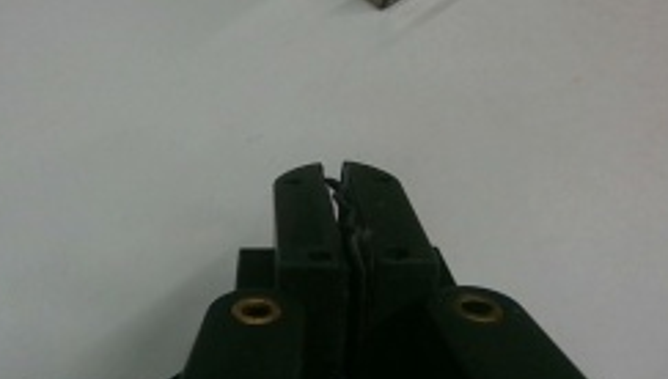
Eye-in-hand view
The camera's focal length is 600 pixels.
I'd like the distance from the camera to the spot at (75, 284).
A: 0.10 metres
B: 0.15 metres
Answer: B
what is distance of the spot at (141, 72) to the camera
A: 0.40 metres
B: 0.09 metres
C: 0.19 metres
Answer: C
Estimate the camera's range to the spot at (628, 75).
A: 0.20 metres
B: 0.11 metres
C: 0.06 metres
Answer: A
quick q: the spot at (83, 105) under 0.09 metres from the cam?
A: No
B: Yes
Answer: A
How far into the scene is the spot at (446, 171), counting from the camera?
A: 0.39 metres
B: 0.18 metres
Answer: B
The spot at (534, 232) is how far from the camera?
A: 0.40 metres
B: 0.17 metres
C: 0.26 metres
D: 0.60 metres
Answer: B
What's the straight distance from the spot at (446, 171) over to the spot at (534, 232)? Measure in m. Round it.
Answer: 0.03 metres
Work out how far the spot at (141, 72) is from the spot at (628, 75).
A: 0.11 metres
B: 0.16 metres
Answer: B
